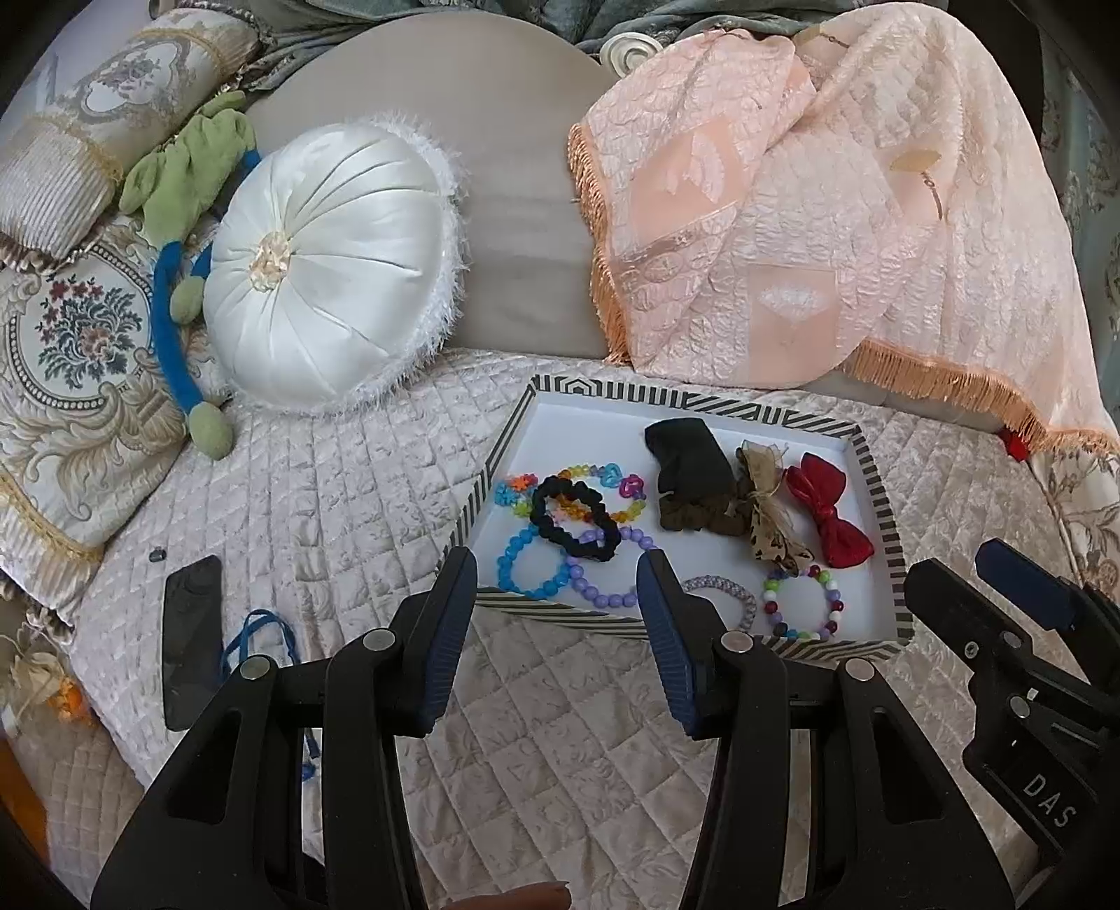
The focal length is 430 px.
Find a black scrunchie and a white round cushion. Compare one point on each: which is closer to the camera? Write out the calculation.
Black scrunchie: pixel (550, 488), depth ≈ 32.0 cm
White round cushion: pixel (328, 298), depth ≈ 38.4 cm
Comparison: 32.0 < 38.4
Closer: black scrunchie
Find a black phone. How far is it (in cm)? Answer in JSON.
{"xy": [192, 592], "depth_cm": 27.3}
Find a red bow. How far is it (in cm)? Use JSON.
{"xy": [818, 481], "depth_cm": 31.9}
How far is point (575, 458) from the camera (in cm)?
38.0
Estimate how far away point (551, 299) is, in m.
0.513
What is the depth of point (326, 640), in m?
0.258
